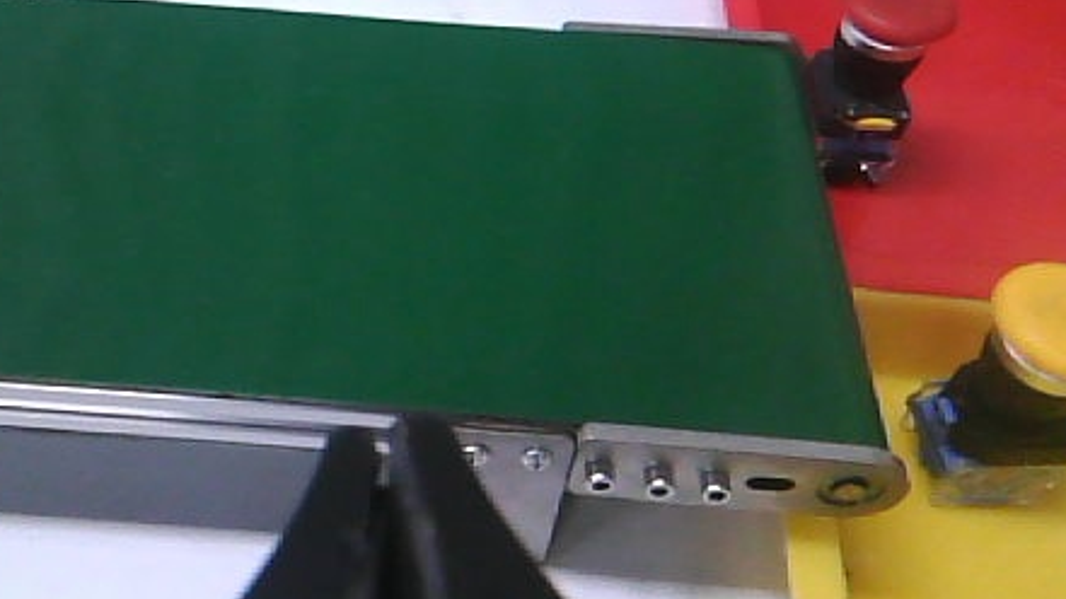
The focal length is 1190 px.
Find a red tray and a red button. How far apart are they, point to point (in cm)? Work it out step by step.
Red tray: pixel (1030, 153), depth: about 45.6 cm
Red button: pixel (898, 3), depth: about 39.3 cm
Offset in the image plane: about 9.1 cm
Depth offset = 45.6 - 39.3 = 6.3 cm
Distance = sqrt(offset in the image plane^2 + depth offset^2) = sqrt(9.1^2 + 6.3^2) = 11.1 cm
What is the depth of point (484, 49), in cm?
38.2
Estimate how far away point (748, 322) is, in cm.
31.5
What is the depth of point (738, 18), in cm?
45.9
